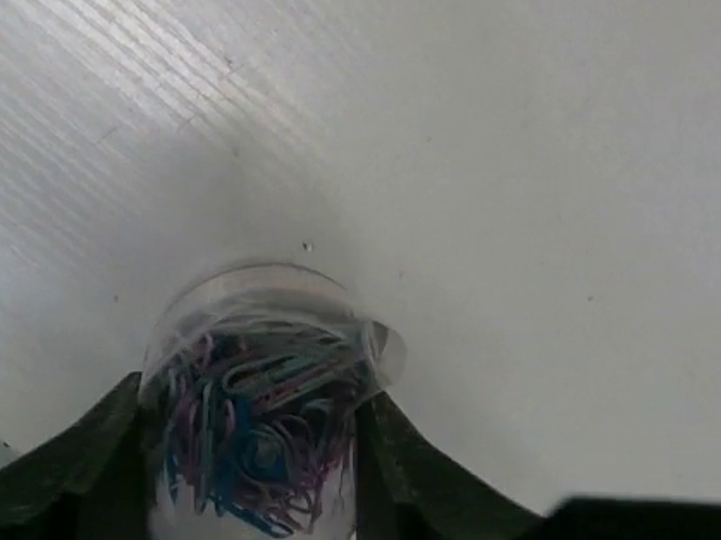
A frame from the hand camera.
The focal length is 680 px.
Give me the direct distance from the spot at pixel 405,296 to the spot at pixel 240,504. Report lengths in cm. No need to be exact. 7 cm
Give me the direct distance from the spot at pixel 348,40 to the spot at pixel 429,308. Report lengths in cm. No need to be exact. 7 cm
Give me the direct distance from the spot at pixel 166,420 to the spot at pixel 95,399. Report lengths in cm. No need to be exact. 5 cm
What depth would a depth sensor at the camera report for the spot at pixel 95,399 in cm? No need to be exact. 17 cm
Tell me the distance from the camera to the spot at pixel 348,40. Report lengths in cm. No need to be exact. 17 cm
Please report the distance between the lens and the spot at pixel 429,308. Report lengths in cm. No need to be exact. 18 cm
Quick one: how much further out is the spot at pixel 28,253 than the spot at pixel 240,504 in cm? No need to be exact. 3 cm
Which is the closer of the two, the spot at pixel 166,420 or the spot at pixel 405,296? the spot at pixel 166,420
